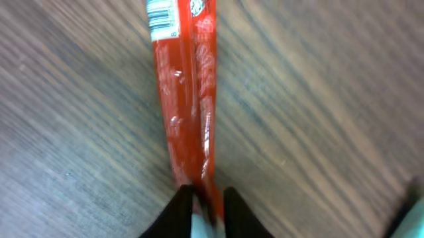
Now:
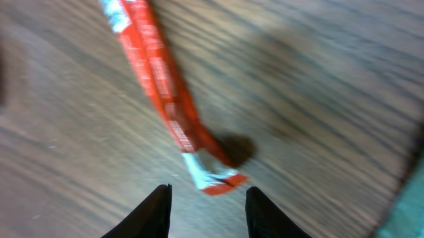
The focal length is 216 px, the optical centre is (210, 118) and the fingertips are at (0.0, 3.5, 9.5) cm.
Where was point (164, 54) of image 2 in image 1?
[213, 93]
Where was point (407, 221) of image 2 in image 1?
out of view
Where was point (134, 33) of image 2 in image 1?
[179, 51]
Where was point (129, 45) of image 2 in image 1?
[164, 59]
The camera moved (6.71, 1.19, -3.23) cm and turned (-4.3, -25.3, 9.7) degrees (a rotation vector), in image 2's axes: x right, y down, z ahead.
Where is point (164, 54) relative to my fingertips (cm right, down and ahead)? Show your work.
Match in image 1: (213, 93)
Lens distortion: small
With the camera's turn undone = (213, 93) rotated by (4.3, 25.3, -9.7) degrees = (309, 64)
Parallax in x = 309 - 164 = 145 px
Pixels from centre = 309 - 210 = 99 px
Depth = (focal length * move right - pixels from centre * move ahead) / parallax = (216 * 6.71 - 99 * (-3.23)) / 145 = (1449.36 - (-319.77)) / 145 = 1769.13 / 145 = 12.2 cm
Right of the camera = (x - centre x) * depth / focal length = (164 - 210) * 12.2 / 216 = -2.6 cm
Down from the camera = (y - centre y) * depth / focal length = (54 - 118) * 12.2 / 216 = -3.6 cm
Offset = (right, down, depth) - fingertips = (-2.6, -3.6, 12.2) - (0.0, 3.5, 9.5) = (-2.6, -7.1, 2.7) cm
Would the fingertips close on that exact spot? no
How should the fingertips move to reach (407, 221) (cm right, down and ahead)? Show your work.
Match in image 1: out of view, so can't triangulate
Depth by eye ≈ 10.4 cm
Right of the camera = (x - centre x) * depth / focal length = (407 - 210) * 10.4 / 216 = 9.5 cm
Down from the camera = (y - centre y) * depth / focal length = (221 - 118) * 10.4 / 216 = 5.0 cm
Offset = (right, down, depth) - fingertips = (9.5, 5.0, 10.4) - (0.0, 3.5, 9.5) = (9.5, 1.5, 0.9) cm
Would the fingertips close on that exact spot? no
